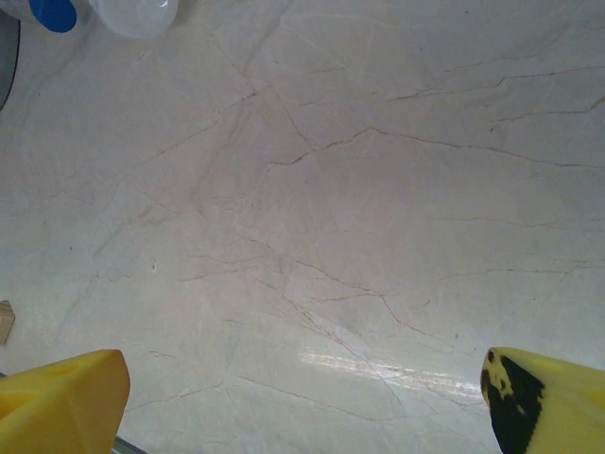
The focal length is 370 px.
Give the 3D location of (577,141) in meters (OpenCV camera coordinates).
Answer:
(0.110, -0.034, 0.145)

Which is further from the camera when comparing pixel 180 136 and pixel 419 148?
pixel 180 136

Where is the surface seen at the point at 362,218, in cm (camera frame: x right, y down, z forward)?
(3.4, -0.5, 19.7)

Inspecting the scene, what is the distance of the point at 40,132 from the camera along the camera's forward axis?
15.59 inches

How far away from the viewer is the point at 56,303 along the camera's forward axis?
0.397 m

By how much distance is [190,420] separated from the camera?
284 mm

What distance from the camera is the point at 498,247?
0.531 feet

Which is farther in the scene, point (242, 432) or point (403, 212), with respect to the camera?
point (242, 432)

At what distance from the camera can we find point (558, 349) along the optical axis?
152 mm

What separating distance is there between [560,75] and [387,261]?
10.7 cm

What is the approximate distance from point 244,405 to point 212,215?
132mm

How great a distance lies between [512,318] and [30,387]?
0.170 metres

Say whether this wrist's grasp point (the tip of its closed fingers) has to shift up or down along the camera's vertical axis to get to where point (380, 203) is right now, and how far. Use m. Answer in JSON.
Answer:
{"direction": "up", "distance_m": 0.048}

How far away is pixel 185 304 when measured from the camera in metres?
0.279

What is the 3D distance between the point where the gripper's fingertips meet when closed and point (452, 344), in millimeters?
110

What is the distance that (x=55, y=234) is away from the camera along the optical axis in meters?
0.390

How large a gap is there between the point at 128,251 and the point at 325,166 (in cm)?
20.2

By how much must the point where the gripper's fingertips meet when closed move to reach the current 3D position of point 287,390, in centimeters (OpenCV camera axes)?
(-0.8, 6.6, 13.8)

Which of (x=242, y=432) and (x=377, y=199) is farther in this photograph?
(x=242, y=432)

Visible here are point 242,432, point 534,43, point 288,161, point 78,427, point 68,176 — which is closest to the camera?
point 78,427

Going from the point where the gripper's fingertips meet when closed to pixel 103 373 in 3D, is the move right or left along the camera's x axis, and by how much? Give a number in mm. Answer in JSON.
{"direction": "left", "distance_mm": 45}

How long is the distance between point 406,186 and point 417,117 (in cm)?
3.3

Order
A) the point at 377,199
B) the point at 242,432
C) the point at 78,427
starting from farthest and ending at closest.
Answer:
the point at 242,432 → the point at 377,199 → the point at 78,427

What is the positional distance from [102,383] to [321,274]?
0.466 ft

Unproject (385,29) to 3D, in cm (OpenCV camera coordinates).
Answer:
(4.4, -9.9, 18.4)

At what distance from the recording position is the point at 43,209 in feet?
1.319

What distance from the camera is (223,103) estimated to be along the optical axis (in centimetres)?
24.7
